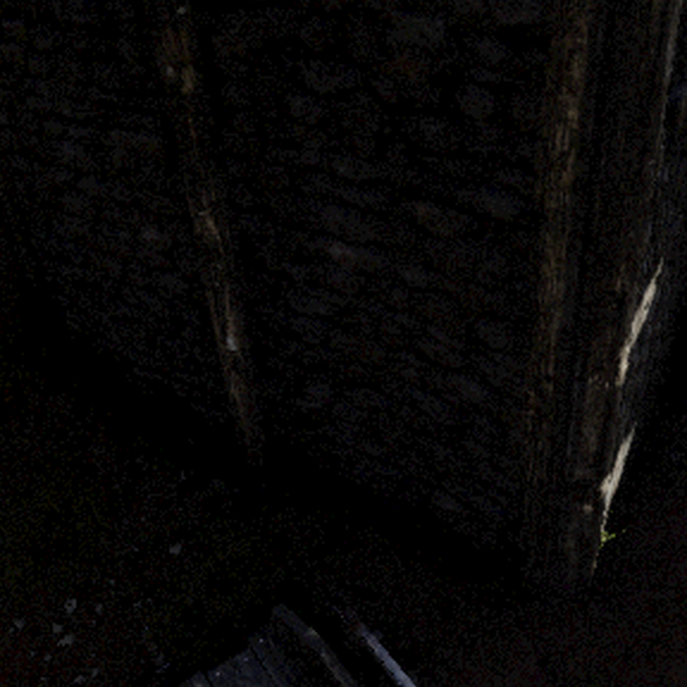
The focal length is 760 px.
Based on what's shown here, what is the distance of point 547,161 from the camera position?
3.66 metres

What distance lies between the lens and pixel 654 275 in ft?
16.0

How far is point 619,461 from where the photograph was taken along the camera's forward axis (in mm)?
5794

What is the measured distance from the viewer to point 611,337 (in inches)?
167

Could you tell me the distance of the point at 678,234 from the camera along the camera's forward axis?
5344 mm

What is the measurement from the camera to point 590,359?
434cm
